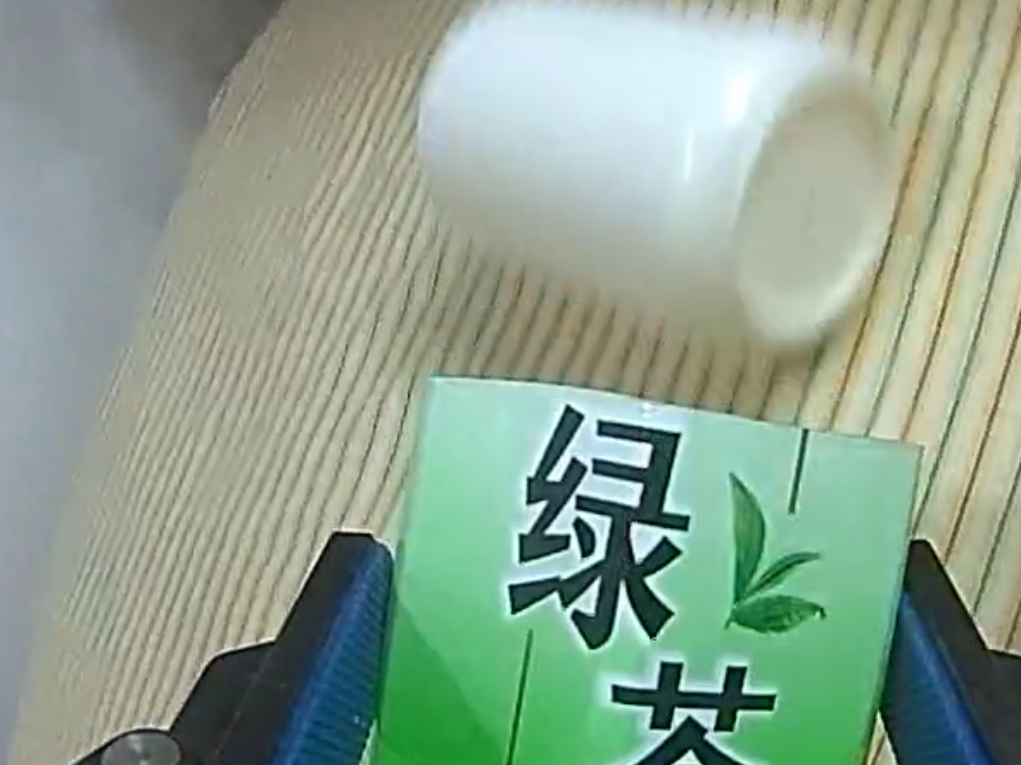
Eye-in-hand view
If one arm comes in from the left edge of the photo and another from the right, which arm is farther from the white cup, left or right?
left

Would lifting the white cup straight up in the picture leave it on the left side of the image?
no

